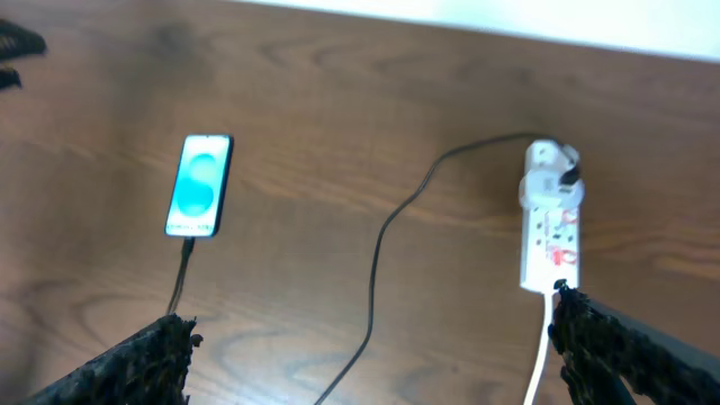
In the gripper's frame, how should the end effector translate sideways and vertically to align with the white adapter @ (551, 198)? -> 23.7 cm right / 11.2 cm down.
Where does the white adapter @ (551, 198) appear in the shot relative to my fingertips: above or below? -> Above.
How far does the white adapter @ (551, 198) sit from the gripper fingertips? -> About 42.8 cm.
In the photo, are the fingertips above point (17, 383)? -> Yes.
